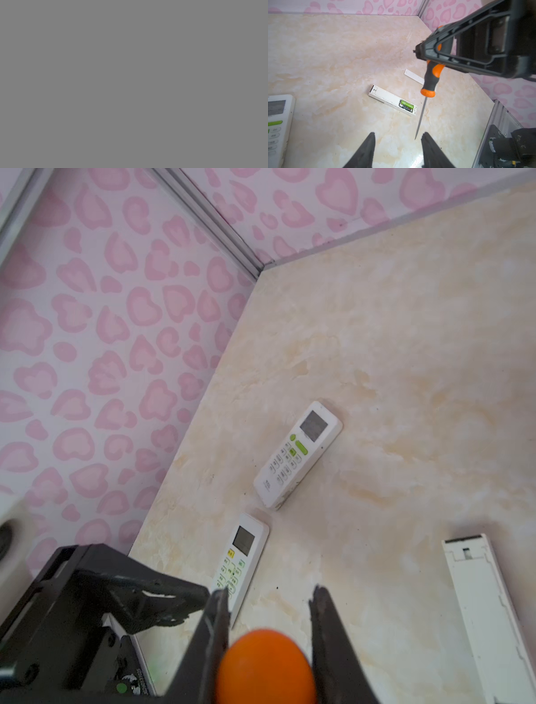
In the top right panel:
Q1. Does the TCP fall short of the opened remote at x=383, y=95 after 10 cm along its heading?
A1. Yep.

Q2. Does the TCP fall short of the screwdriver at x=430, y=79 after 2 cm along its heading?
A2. Yep.

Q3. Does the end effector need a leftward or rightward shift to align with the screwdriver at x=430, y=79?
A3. right

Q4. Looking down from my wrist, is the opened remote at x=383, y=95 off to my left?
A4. Yep.

